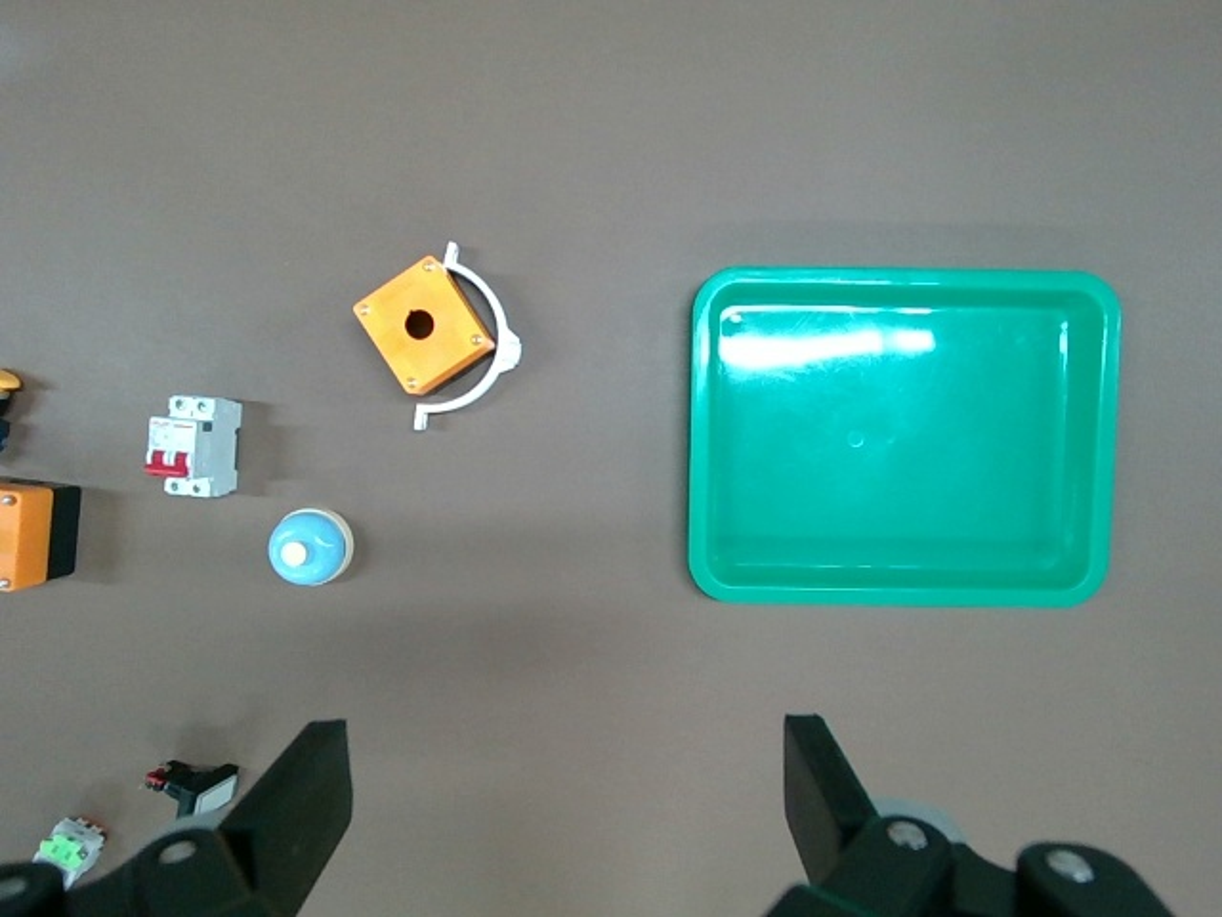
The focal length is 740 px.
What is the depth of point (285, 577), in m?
0.587
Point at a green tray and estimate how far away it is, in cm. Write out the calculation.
Pixel: (905, 428)
Opposite edges: (692, 433), (1114, 440)
Size in pixels = sqrt((1114 - 692)^2 + (440 - 433)^2) = 422 px
True size ≈ 33.3 cm
Depth = focal length * true size / size in pixels = 740 * 33.3 / 422 = 58.4 cm
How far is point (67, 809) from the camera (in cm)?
63.7
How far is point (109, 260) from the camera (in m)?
0.607
